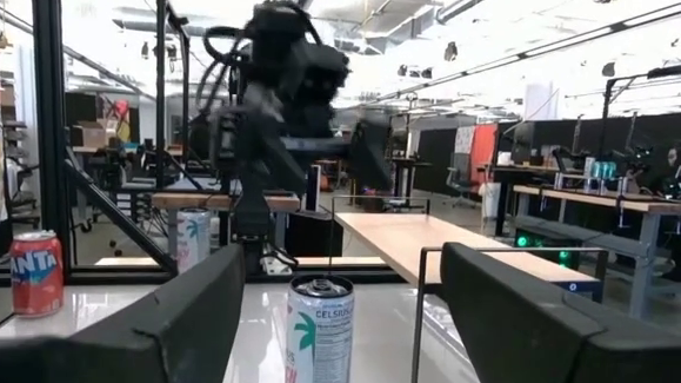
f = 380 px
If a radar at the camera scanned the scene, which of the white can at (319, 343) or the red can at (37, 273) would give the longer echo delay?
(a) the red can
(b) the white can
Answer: (a) the red can
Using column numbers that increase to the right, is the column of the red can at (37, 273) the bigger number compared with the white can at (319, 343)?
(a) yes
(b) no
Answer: (b) no
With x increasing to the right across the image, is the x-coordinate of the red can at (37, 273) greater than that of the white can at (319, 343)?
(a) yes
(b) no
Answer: (b) no
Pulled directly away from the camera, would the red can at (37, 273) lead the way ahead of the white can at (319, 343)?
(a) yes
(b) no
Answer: (a) yes
